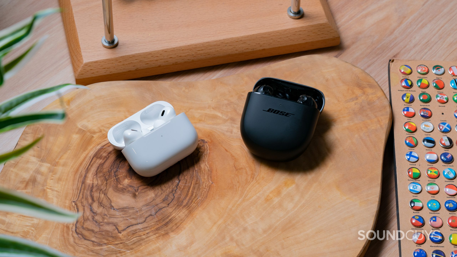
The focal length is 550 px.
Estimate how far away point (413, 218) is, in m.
0.425
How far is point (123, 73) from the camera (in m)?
0.484
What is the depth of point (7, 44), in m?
0.292
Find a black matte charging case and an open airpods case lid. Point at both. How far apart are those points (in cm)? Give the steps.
Black matte charging case: pixel (280, 120), depth ~ 41.9 cm
Open airpods case lid: pixel (136, 123), depth ~ 43.3 cm
Offset in the image plane ~ 11.3 cm
Depth offset = 43.3 - 41.9 = 1.4 cm
Distance = sqrt(offset in the image plane**2 + depth offset**2) = sqrt(11.3**2 + 1.4**2) = 11.4 cm
